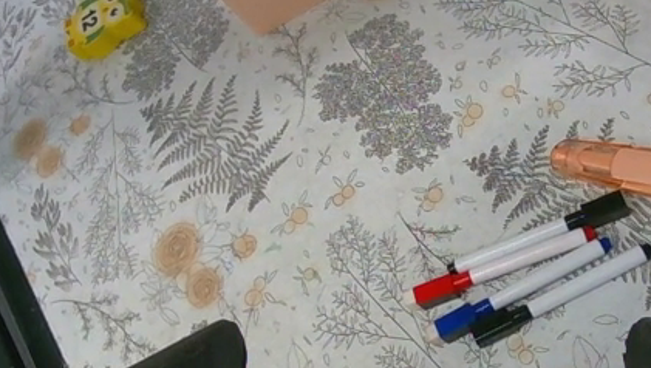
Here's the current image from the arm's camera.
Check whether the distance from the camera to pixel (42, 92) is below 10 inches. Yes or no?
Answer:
no
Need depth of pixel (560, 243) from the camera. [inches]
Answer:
Estimated at 14 inches.
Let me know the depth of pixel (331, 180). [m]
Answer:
I'd estimate 0.45 meters.
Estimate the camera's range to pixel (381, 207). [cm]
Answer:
Roughly 42 centimeters.
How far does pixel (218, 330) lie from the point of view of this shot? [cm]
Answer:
I'd say 14 centimeters.
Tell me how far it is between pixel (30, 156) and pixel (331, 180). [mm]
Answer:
About 301 millimeters.
